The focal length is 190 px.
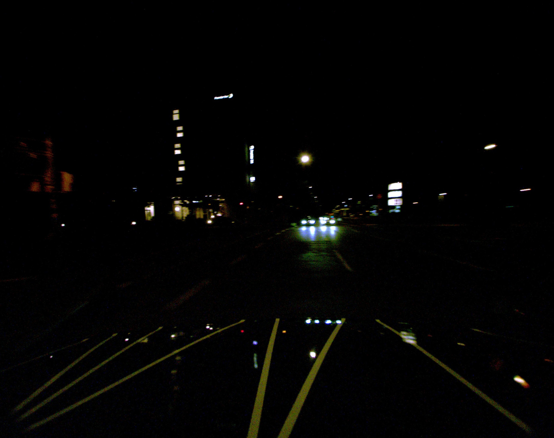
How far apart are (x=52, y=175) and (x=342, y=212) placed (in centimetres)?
5703

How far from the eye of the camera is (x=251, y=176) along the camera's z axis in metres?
33.4

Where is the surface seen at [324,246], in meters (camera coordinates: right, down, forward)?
(2.39, 1.30, 9.92)

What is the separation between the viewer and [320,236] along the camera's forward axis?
47.8 feet

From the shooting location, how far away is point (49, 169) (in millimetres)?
5247

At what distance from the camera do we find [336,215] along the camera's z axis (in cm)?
7415

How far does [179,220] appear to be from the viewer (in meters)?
28.5

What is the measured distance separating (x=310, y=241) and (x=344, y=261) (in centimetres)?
480

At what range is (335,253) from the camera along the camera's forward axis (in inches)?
321

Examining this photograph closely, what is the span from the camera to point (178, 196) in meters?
30.1

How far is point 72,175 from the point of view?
81.2 feet

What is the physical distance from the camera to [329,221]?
31.8 metres

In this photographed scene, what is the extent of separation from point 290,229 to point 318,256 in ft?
50.2

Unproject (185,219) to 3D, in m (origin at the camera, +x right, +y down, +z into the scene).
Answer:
(-15.94, -0.29, 33.39)

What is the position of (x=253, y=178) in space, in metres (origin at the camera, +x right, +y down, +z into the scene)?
(-4.07, -7.19, 32.60)
